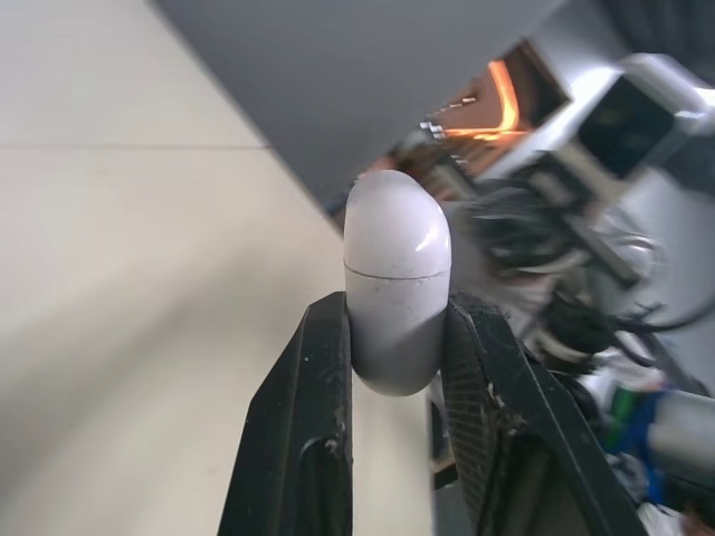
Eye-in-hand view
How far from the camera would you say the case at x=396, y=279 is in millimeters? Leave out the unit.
78

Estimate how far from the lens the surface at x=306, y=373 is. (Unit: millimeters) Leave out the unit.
67

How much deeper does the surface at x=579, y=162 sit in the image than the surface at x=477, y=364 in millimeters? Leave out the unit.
154

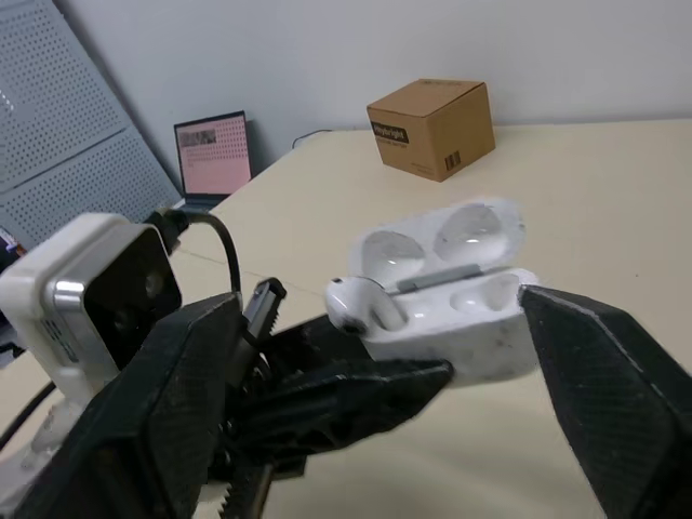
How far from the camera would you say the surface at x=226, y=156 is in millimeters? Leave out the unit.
1024

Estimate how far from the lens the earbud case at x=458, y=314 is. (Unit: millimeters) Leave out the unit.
115

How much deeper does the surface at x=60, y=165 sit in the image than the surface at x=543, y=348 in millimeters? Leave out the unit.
1142

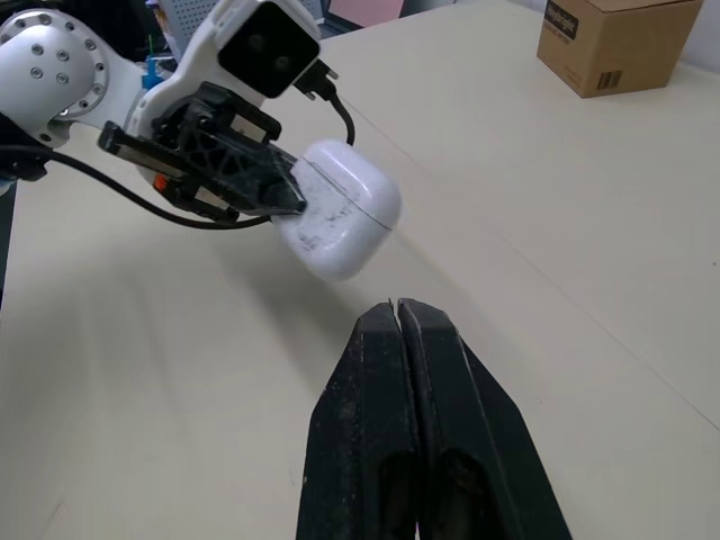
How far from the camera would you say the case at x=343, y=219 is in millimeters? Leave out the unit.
150

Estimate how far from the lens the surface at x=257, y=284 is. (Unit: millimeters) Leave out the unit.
344

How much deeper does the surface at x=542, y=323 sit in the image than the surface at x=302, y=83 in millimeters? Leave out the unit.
61

